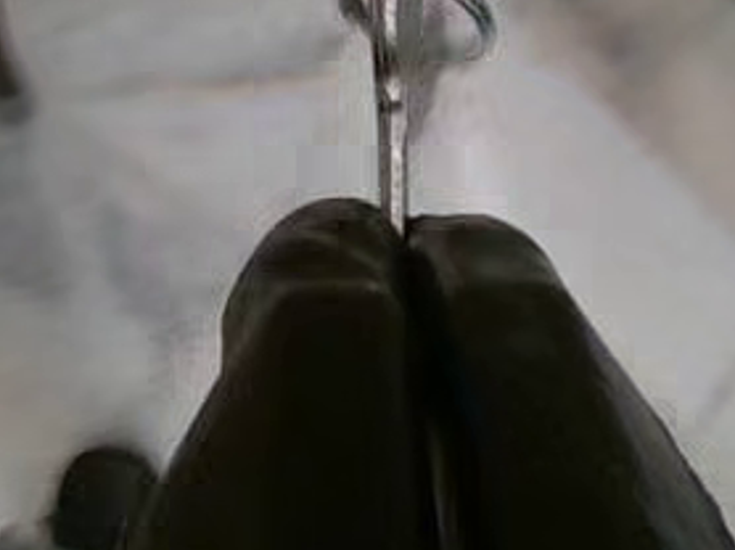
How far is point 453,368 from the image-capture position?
71 mm

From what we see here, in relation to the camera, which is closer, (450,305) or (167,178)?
(450,305)

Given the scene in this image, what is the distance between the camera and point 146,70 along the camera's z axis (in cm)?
63.3

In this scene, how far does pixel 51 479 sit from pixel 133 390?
0.068 m

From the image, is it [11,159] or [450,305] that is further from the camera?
[11,159]

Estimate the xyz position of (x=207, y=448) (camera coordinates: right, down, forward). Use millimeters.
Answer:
(-10, 10, 66)

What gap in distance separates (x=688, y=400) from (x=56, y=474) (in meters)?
0.381

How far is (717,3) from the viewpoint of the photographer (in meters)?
0.679

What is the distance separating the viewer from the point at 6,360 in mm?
620

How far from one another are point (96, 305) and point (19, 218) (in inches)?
2.70

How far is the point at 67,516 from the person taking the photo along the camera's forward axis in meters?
0.590

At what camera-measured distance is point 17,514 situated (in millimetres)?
618

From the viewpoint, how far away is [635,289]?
668mm

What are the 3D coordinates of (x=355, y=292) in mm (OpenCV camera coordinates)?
(-1, 1, 74)

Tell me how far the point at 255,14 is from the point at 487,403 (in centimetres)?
60.4

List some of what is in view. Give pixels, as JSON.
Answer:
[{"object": "silver key", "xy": [392, 30]}]

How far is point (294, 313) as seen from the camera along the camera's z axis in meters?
0.072
